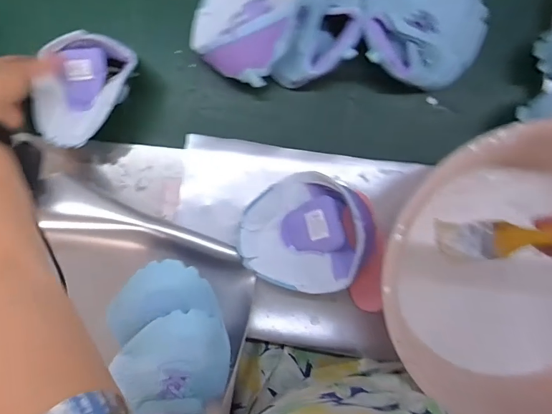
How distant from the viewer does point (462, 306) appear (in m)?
0.589

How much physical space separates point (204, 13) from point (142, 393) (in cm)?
48.7

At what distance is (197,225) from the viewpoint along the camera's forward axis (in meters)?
0.521

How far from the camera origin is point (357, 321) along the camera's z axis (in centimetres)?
52.9

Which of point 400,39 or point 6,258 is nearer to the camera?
point 6,258

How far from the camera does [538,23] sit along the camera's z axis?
51.0cm

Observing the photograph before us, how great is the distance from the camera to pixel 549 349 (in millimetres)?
501

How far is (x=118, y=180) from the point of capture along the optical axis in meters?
0.524

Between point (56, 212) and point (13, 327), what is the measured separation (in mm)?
209

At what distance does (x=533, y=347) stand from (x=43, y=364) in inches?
21.23

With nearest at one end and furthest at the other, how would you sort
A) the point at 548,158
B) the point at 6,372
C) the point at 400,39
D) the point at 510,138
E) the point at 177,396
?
1. the point at 6,372
2. the point at 510,138
3. the point at 177,396
4. the point at 400,39
5. the point at 548,158

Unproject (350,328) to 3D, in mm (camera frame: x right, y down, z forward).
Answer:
(94, 158, 533)

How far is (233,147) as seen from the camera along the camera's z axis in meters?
0.547

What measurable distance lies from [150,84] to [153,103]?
0.028 meters

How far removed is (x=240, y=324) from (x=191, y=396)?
0.342 feet

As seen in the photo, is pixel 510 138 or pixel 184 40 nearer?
pixel 510 138

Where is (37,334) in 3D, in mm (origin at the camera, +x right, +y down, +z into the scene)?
(-176, 94, 271)

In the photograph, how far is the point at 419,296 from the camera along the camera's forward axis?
25.28 inches

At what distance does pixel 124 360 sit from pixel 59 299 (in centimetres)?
17.2

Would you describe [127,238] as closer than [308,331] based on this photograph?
Yes

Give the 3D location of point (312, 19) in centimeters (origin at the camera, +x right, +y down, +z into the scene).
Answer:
(4.1, -22.3, 49.1)

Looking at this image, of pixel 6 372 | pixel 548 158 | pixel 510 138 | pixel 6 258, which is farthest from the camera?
pixel 548 158

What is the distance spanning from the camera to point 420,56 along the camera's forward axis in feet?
1.683
